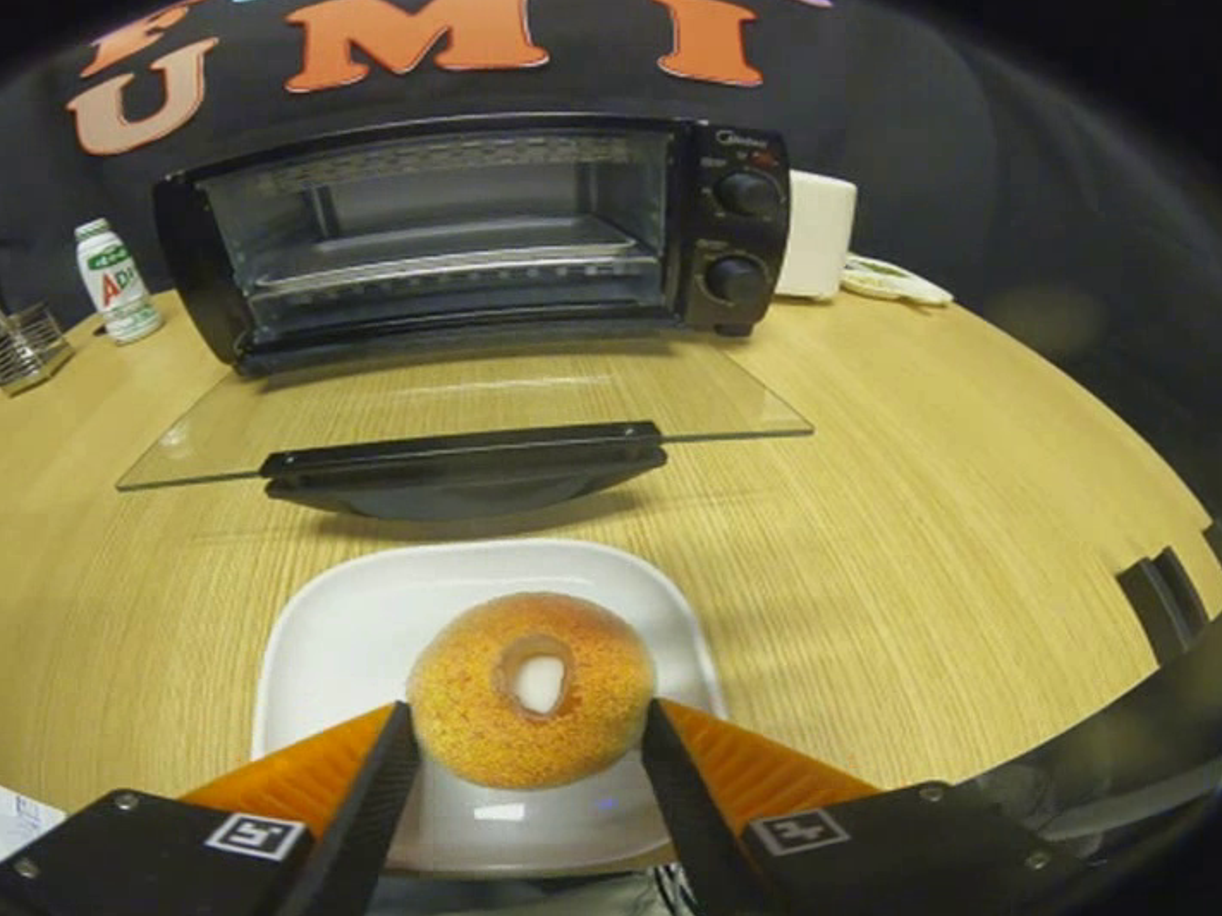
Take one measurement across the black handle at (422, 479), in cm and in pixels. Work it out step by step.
Actual size ≈ 14.4 cm
Edges: (267, 493), (666, 459)
Size in pixels = √((666 − 267)² + (493 − 459)²) = 400 px
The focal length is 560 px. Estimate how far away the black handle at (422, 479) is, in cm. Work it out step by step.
Depth = focal length × actual size ÷ size in pixels = 560 × 14.4 ÷ 400 = 20.2 cm
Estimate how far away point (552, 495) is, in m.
0.210
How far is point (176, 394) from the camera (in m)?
0.349
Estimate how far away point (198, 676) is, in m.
0.174
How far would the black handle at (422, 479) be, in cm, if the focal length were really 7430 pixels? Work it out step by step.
Depth = focal length × actual size ÷ size in pixels = 7430 × 14.4 ÷ 400 = 267.5 cm
